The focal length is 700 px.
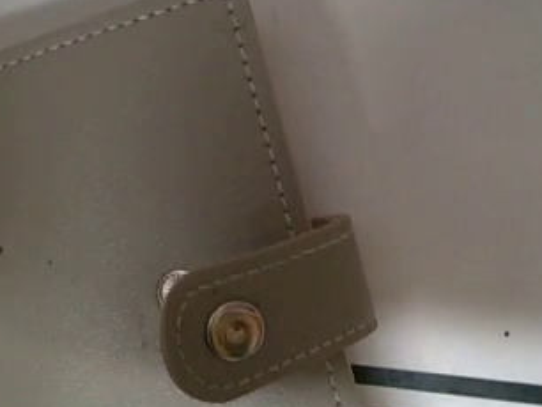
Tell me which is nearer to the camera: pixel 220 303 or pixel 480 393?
pixel 220 303

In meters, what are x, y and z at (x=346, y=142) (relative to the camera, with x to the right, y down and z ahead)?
(0.014, -0.012, 0.136)

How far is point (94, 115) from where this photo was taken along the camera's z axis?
12.5cm

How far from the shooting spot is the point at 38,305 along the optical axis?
0.13 metres

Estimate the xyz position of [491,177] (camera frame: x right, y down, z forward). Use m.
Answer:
(0.041, -0.005, 0.132)

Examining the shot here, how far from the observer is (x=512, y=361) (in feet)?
0.45

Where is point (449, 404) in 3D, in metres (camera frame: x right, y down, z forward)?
(0.035, 0.039, 0.139)

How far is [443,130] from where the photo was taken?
5.22 inches

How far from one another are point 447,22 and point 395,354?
64 mm

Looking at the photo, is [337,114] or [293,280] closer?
[293,280]

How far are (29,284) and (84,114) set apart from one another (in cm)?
3.5

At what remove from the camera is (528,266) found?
13.3cm

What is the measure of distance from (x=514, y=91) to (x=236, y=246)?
0.190ft

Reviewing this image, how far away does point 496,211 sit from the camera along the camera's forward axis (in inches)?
5.24

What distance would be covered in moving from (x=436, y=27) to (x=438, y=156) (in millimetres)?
24

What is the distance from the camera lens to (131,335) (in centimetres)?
13.0

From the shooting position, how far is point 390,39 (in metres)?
0.13

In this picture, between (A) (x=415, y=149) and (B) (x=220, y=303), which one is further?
(A) (x=415, y=149)

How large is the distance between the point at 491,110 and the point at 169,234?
6.3 centimetres

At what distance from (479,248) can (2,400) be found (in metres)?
0.10

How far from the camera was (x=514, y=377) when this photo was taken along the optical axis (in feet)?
0.45
